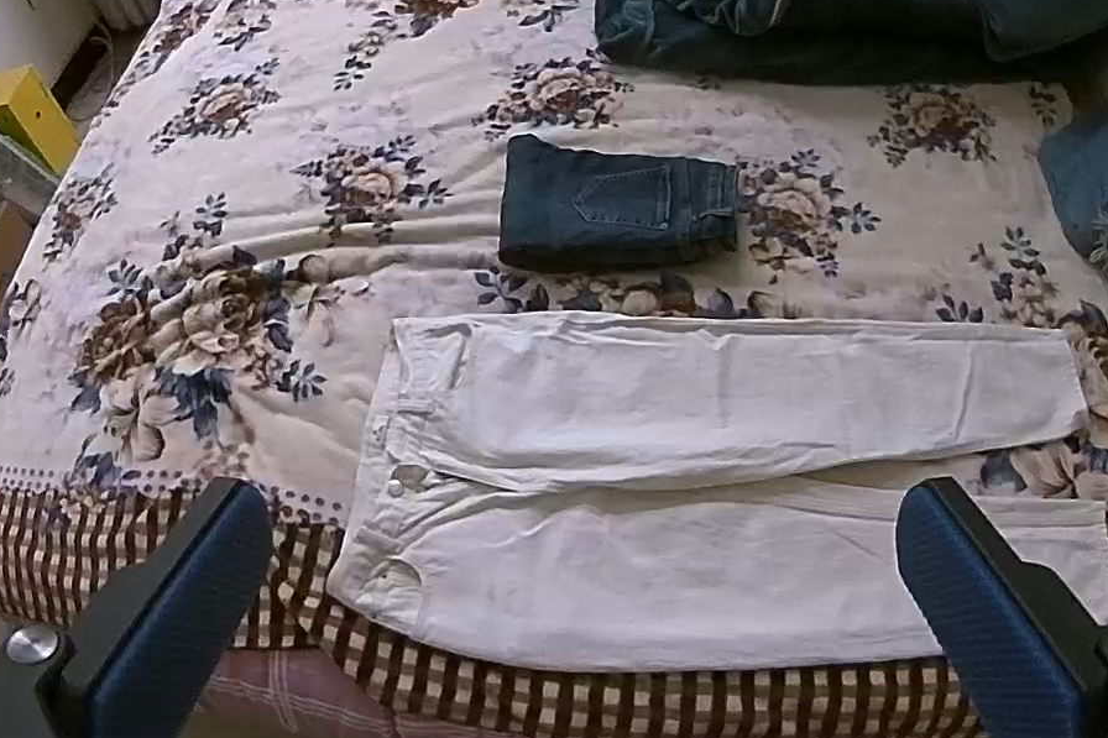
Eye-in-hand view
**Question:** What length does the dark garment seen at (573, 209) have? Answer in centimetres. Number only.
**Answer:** 18.2

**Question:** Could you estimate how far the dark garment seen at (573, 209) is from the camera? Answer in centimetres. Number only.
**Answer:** 59.3

